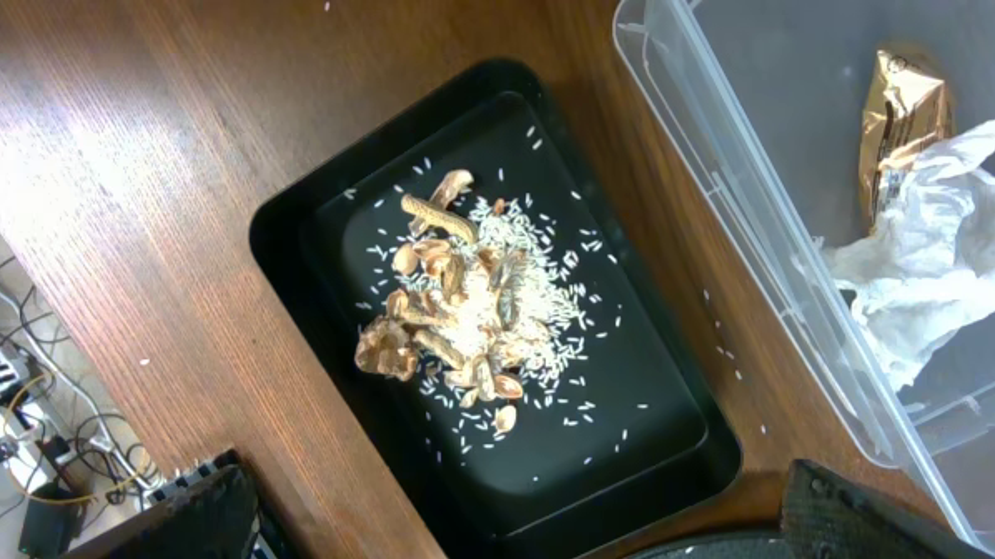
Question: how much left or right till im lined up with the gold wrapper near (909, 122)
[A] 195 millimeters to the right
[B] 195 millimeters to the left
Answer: [A] 195 millimeters to the right

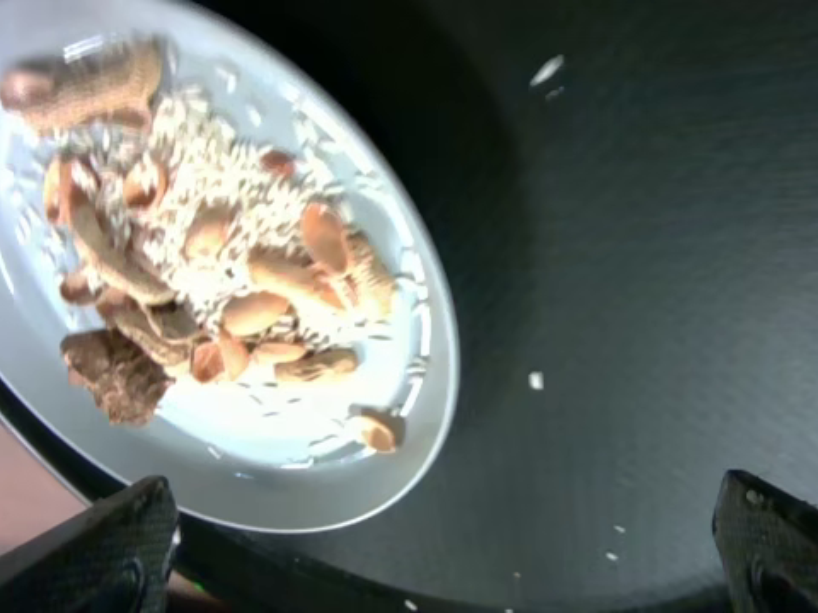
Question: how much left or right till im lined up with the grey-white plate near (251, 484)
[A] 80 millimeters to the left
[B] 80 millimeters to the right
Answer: [A] 80 millimeters to the left

